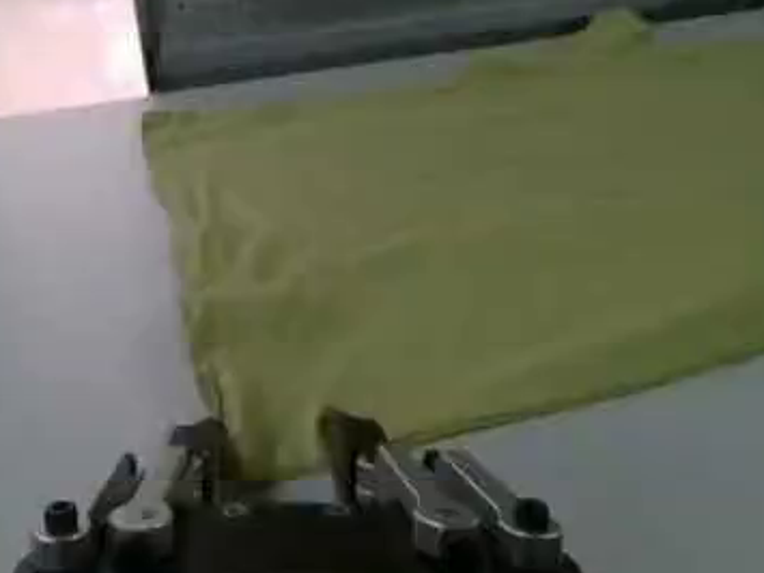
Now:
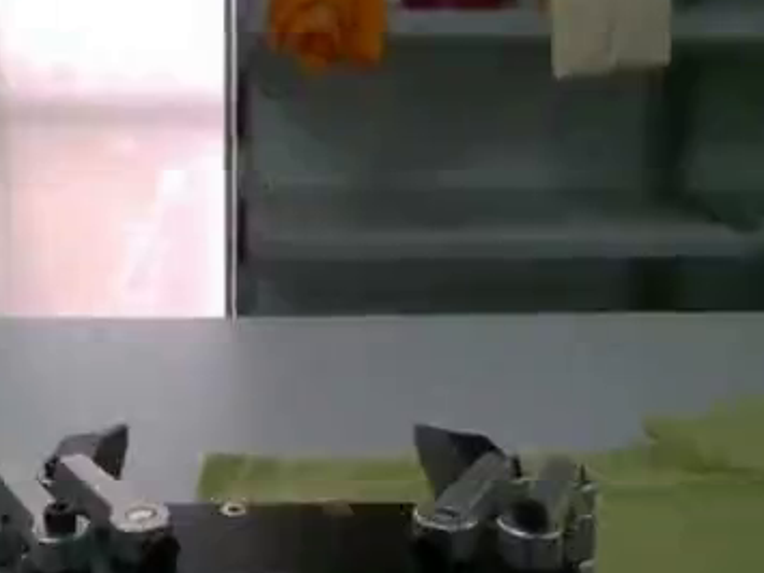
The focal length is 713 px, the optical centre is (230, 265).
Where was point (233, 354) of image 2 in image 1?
[110, 126]
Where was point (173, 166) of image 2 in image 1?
[85, 4]
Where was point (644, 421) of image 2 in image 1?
[489, 117]
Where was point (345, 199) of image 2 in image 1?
[259, 8]
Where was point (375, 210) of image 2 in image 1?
[289, 13]
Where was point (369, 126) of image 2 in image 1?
out of view
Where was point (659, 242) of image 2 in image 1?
[569, 5]
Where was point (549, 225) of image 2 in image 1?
[462, 3]
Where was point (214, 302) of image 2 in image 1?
hidden
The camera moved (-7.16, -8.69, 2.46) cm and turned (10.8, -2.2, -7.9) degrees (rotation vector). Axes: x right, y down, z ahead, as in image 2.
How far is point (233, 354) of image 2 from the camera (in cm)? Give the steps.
Match in image 1: (110, 126)
Lens distortion: small
With the camera's turn undone = (110, 126) rotated by (-10.8, 2.2, 7.9) degrees = (151, 249)
Disparity in y = 249 - 354 = -105 px
Pixels from centre = 249 - 265 = -16 px
Depth = (focal length · move down - pixels from centre · move ahead) / disparity = (713 · (-8.69) - (-16) · 2.46) / (-105) = (-6195.97 - (-39.36)) / (-105) = -6156.61 / (-105) = 58.6 cm
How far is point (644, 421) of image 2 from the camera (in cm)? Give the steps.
Match in image 1: (489, 117)
Lens distortion: small
With the camera's turn undone = (489, 117) rotated by (-10.8, 2.2, 7.9) degrees = (525, 290)
Disparity in y = 290 - 421 = -131 px
Pixels from centre = 290 - 265 = 25 px
Depth = (focal length · move down - pixels from centre · move ahead) / disparity = (713 · (-8.69) - 25 · 2.46) / (-131) = (-6195.97 - 61.5) / (-131) = -6257.47 / (-131) = 47.8 cm
